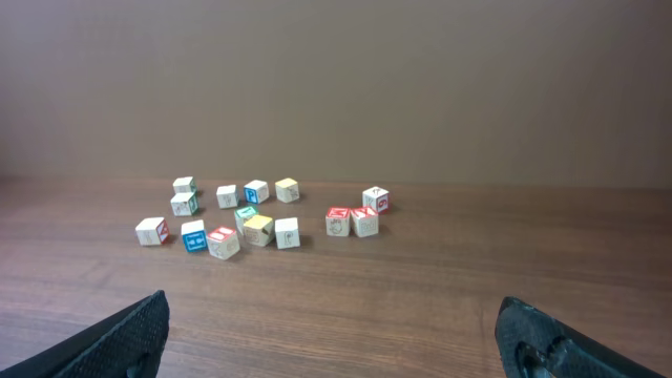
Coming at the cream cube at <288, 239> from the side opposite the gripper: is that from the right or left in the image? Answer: left
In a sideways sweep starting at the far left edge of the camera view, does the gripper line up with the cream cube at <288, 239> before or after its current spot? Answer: before
